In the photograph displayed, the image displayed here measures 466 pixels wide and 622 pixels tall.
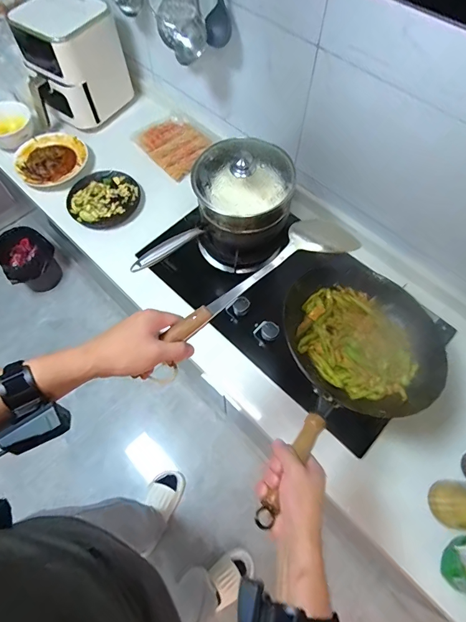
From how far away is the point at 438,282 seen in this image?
3.077 feet

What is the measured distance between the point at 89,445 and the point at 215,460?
0.575 metres

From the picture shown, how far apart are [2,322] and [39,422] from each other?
199.5 cm

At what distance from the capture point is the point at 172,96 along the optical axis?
4.316 ft

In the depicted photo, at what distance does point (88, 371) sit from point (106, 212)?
0.795 metres

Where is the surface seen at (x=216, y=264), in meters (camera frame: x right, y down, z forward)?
(-0.048, -0.135, 1.063)

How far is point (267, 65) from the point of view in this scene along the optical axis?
90.9 centimetres

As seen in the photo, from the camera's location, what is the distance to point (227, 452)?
5.311 feet

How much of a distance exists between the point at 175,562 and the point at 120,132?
1.638 meters

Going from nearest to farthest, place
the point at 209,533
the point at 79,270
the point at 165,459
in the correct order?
1. the point at 209,533
2. the point at 165,459
3. the point at 79,270

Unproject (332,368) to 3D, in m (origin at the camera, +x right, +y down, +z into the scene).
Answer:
(0.194, 0.111, 0.715)

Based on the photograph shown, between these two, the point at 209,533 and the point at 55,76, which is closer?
the point at 55,76

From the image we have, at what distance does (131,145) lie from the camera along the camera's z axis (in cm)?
123.6

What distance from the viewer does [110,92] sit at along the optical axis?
1273mm

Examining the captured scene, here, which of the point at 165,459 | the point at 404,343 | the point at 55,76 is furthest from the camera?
the point at 165,459

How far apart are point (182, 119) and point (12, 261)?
1.199 meters

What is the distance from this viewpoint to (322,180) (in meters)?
1.034

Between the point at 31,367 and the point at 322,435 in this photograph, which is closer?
the point at 31,367

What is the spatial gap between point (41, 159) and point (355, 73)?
96.9 centimetres

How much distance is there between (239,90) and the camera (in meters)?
1.035

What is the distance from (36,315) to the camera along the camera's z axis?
6.842 ft

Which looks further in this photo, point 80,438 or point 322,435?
point 80,438

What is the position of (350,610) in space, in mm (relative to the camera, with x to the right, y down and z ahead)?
(440, 1122, 1371)
